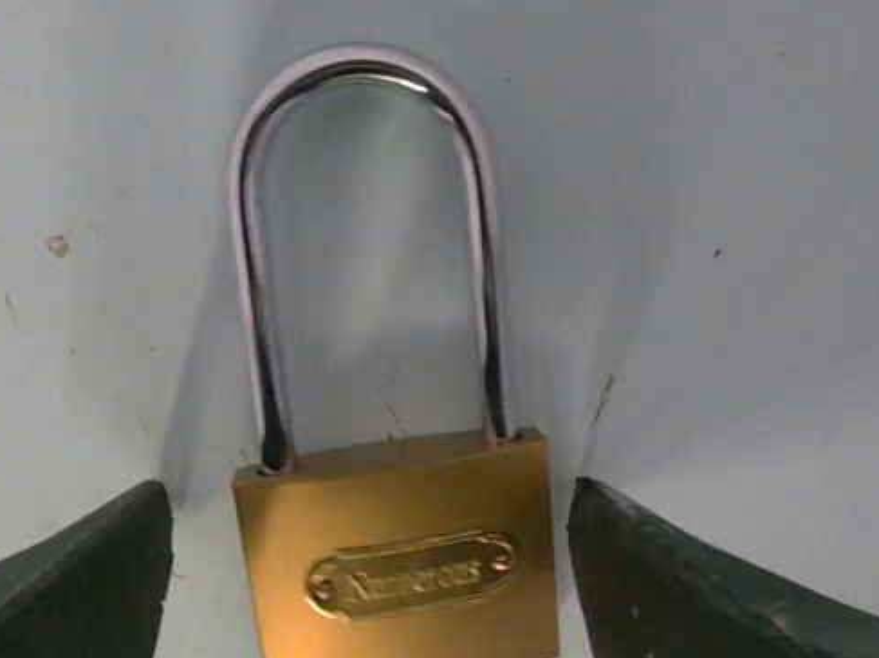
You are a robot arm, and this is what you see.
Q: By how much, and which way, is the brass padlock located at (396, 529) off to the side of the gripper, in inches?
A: Right by 0.2 in.
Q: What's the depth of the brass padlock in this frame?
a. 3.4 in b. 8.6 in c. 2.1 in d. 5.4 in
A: d. 5.4 in
